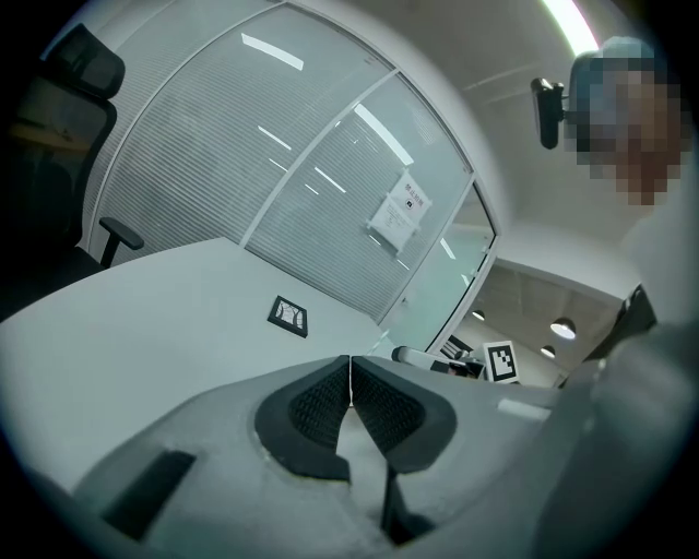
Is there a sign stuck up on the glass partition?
Yes, there's a white sign on the glass.
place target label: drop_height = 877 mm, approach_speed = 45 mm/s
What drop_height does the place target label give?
877 mm
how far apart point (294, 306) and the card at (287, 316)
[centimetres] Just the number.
9.5
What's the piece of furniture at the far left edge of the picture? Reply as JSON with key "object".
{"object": "black office chair"}
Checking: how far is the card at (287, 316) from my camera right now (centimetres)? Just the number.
45.0
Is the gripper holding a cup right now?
No, the jaws are empty.
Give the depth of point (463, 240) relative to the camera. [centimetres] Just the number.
153.6
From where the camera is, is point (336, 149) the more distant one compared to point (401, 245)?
No.
